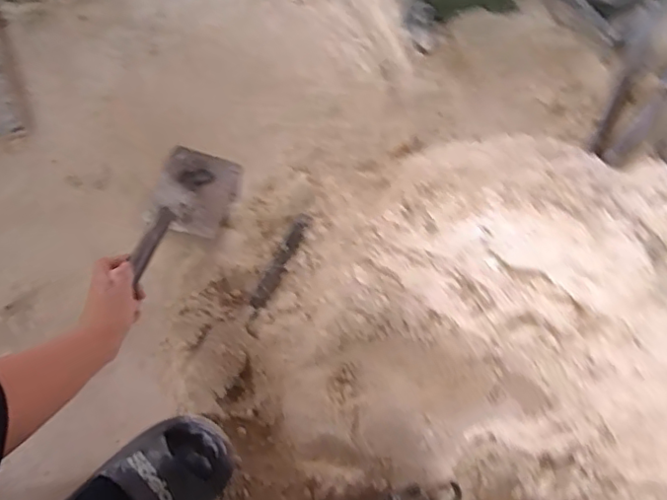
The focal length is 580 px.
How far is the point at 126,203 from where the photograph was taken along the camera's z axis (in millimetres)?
792

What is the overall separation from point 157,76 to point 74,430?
52.9cm

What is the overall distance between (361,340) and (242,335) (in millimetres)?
154

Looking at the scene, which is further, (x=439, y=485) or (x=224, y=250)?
(x=224, y=250)

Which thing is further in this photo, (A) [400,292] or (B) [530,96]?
(B) [530,96]

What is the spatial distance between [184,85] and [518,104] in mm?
533

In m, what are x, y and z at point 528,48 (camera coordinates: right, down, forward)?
(0.313, -0.327, 0.990)

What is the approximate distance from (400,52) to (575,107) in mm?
290

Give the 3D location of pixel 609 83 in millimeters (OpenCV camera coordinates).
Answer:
(430, -261, 968)

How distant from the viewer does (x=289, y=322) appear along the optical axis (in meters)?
0.734

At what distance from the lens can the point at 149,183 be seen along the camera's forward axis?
0.809m

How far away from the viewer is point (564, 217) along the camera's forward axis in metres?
0.645

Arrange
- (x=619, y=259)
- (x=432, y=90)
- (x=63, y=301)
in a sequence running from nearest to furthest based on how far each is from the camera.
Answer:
(x=619, y=259)
(x=63, y=301)
(x=432, y=90)

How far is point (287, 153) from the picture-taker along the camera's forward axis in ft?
2.790

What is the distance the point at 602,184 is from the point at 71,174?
2.224 feet

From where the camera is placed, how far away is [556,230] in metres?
0.657

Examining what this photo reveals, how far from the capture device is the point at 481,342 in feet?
2.405

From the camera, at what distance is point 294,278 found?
75.6 centimetres

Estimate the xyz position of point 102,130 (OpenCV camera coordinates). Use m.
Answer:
(-0.344, -0.176, 0.831)

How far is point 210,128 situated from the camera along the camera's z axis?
2.802 feet

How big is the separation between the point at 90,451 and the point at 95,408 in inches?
1.99

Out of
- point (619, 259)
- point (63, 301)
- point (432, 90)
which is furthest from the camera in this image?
point (432, 90)
